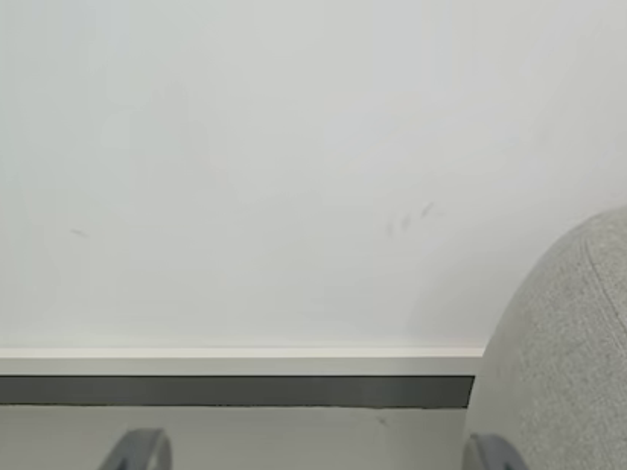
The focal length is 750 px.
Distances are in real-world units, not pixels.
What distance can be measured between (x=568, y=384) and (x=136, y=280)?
0.462m

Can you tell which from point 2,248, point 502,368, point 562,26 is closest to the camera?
point 502,368

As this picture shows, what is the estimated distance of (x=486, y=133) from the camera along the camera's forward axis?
0.605 meters

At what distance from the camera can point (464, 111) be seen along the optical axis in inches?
23.57

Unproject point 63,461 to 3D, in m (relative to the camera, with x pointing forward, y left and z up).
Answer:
(0.680, 0.239, -0.211)

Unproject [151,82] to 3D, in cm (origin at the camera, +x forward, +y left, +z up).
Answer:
(60.3, 12.3, 11.2)

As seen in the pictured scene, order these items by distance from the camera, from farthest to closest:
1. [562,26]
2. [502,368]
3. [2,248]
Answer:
[2,248]
[562,26]
[502,368]

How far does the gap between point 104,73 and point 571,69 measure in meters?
0.346

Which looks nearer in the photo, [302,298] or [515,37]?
[515,37]

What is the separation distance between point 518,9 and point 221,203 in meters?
0.267

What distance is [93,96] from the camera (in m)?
0.610

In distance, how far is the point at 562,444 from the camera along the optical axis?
287 millimetres

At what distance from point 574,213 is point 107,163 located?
382 mm

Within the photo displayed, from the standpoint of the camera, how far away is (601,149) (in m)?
0.605

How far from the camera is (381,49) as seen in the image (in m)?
0.583

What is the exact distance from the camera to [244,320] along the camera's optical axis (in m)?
0.693

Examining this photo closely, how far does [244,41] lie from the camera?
587 mm

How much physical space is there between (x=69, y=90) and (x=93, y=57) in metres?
0.034

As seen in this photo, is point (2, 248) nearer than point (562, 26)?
No

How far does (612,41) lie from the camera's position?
22.44 inches

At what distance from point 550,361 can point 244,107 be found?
1.170 ft

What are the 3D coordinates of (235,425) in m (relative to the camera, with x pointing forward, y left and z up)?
(0.720, 0.080, -0.186)

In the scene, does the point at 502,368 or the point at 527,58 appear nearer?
the point at 502,368
